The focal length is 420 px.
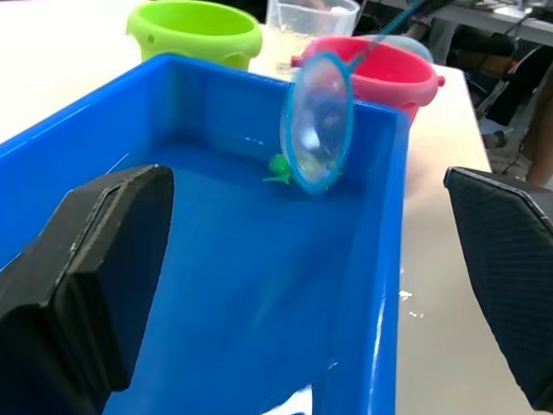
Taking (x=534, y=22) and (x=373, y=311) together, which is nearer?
(x=373, y=311)

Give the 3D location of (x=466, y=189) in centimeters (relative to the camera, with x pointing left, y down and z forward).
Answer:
(-4.1, -0.4, 8.9)

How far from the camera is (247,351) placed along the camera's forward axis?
0.212 m

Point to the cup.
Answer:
(312, 11)

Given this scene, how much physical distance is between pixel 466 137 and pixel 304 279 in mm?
331

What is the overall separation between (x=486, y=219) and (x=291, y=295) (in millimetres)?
174

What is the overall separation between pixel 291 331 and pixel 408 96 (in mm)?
220

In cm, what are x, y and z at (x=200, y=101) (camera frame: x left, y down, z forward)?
(6.3, -8.8, 34.9)

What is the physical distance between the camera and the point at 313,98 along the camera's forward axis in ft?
0.740

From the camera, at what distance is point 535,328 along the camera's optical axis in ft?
0.217

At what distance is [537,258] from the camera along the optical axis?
0.065m

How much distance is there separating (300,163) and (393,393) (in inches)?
4.70

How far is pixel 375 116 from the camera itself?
313mm

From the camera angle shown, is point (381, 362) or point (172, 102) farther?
point (172, 102)

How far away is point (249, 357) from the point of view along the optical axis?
8.25 inches

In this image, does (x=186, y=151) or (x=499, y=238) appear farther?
(x=186, y=151)

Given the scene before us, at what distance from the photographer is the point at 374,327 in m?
0.157

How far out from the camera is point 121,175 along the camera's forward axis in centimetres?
8.0
